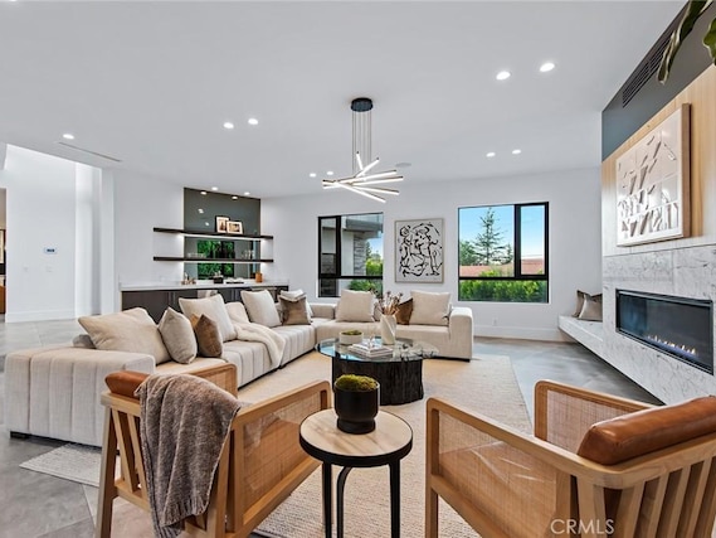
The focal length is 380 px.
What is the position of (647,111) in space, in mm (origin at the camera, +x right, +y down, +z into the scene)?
(2287, -1249, 3095)

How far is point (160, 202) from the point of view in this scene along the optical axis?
6.56 meters

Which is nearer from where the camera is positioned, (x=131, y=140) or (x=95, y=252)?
(x=131, y=140)

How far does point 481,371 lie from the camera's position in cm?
436

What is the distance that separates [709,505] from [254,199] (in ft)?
27.5

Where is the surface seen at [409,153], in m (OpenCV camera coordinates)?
(0.70, -1.59, 5.19)

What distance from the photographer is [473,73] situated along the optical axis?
310 centimetres

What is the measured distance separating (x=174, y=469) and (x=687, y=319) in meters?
3.19

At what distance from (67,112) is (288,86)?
2.36 m

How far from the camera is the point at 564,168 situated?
20.1ft

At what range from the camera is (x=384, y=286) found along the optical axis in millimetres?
7458

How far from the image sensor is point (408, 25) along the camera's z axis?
8.12 feet

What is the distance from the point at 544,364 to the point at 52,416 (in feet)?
16.2

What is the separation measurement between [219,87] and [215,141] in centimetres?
153

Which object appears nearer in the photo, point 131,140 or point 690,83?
point 690,83

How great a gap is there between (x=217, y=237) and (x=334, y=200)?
8.27ft

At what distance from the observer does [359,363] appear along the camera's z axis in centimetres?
341

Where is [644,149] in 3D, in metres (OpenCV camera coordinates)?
(2.26, -0.94, 3.08)

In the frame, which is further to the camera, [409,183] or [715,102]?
[409,183]

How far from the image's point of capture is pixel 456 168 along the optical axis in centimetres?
604

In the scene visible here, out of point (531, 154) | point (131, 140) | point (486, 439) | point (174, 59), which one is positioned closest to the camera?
point (486, 439)

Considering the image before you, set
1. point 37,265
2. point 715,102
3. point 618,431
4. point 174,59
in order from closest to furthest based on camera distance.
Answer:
point 618,431 < point 715,102 < point 174,59 < point 37,265

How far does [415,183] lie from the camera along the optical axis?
23.3 feet
